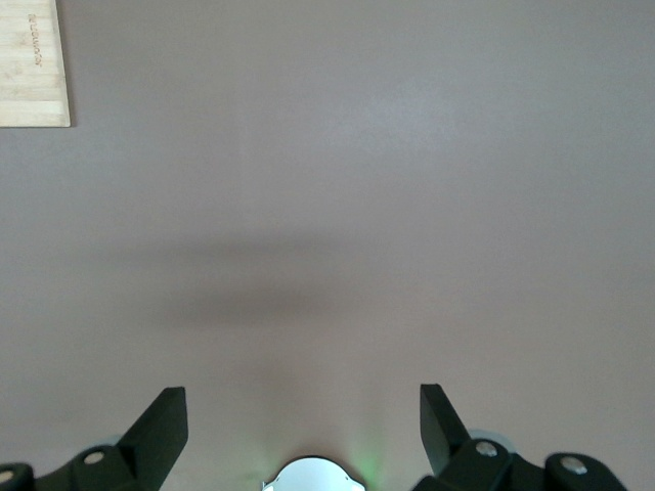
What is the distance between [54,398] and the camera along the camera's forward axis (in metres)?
0.70

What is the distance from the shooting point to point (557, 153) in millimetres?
596

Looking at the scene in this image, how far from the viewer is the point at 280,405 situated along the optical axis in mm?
692

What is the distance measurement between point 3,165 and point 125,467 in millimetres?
723

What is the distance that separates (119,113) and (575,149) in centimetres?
69.9

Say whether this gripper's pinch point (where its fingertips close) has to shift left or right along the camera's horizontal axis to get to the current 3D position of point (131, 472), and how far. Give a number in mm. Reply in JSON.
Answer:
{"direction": "left", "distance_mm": 45}

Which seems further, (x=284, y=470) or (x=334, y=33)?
(x=284, y=470)

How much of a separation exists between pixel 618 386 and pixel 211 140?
0.78 m

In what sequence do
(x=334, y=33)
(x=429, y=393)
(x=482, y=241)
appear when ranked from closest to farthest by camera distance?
(x=429, y=393) → (x=334, y=33) → (x=482, y=241)

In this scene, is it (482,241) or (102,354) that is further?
(102,354)

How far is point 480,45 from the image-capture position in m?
0.57

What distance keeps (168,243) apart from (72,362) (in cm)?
28.5

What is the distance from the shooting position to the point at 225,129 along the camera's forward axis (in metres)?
0.60

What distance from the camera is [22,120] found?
0.60 m

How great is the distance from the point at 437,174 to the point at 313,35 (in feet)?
0.90

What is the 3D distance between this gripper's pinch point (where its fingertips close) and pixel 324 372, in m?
0.54

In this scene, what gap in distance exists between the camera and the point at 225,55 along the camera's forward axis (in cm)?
58.4

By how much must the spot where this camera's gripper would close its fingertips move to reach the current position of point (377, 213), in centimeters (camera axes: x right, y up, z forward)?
(8.4, 11.3, 45.8)

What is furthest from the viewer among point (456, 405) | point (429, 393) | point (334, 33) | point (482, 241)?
point (456, 405)

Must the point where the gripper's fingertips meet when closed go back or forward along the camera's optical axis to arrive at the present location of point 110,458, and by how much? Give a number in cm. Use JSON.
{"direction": "back", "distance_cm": 6.0}

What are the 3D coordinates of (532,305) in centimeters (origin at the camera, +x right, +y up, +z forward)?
(33.1, -9.5, 64.3)

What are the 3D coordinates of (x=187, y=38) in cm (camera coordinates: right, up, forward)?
(-21.1, 30.9, 58.1)

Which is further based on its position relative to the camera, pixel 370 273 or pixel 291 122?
pixel 370 273

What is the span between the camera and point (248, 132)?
605 mm

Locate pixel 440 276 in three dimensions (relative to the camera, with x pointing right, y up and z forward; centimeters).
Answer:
(17.8, -4.8, 63.8)

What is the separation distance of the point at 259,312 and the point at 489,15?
569 mm

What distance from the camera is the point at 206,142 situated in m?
0.61
